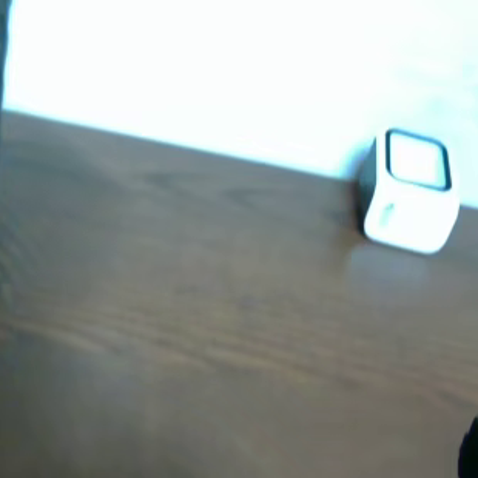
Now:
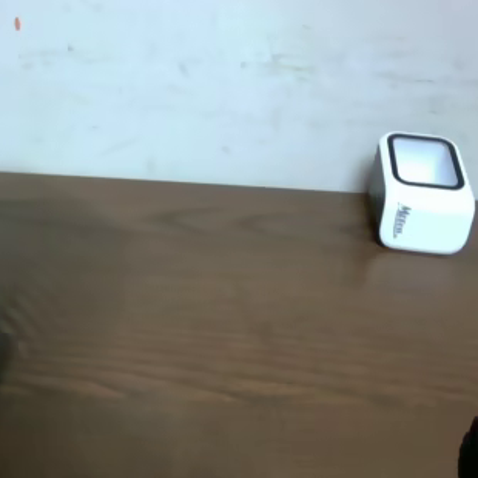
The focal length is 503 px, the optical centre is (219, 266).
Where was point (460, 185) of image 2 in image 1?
[447, 188]
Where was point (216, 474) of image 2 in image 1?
[184, 434]
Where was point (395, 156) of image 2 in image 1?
[390, 151]
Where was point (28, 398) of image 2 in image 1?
[9, 341]
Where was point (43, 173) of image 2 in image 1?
[39, 116]
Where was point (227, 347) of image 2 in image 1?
[206, 316]
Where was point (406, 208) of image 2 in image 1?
[393, 204]
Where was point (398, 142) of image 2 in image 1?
[395, 137]
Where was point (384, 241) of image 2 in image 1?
[368, 232]
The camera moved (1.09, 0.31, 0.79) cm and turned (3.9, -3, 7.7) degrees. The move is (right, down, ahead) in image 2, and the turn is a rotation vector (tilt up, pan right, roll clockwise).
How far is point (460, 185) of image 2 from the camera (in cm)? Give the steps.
Match in image 1: (447, 188)
Lens distortion: small
Without the rotation = (447, 188) rotated by (-3.9, 3, -7.7) degrees = (466, 189)
Shift in x = 466 − 460 = 6 px, too small to triangulate
Depth ≈ 49.7 cm
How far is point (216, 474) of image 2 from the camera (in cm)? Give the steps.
Match in image 1: (184, 434)
Lens distortion: small
Without the rotation = (184, 434) rotated by (-3.9, 3, -7.7) degrees = (235, 474)
Shift in x = 235 − 216 = 19 px
Pixels from centre = 235 − 219 = 16 px
Depth = (focal length × move right − pixels from centre × move ahead) / shift = (503 × 1.09 − 16 × 0.79) / 19 = (548.27 − 12.64) / 19 = 535.63 / 19 = 28.2 cm
